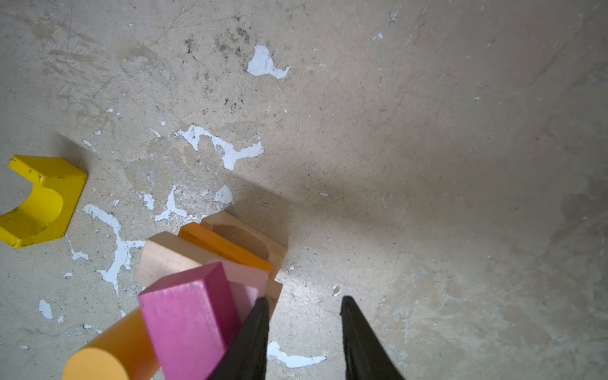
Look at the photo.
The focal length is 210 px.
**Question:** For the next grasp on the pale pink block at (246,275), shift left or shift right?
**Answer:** left

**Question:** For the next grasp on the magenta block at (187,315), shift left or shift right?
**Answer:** left

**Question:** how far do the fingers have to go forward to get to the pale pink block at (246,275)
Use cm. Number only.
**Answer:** 0.9

